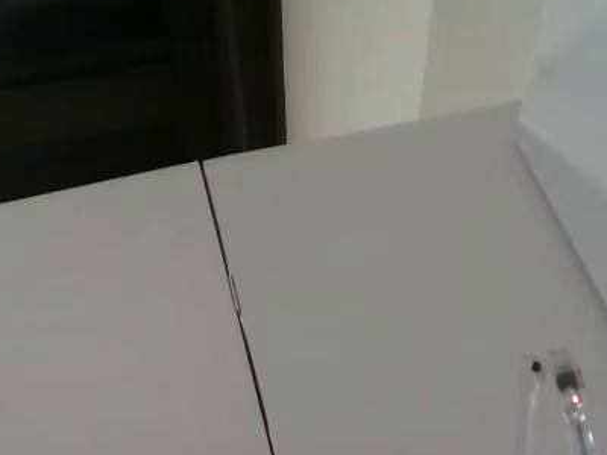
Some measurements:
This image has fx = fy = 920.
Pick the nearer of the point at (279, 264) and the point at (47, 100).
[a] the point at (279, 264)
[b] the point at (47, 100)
a
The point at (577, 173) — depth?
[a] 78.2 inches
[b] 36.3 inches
b
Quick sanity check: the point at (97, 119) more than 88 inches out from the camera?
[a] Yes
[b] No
a
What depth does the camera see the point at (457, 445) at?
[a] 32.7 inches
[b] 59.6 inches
a
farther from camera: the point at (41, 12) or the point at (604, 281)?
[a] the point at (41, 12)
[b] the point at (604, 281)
a
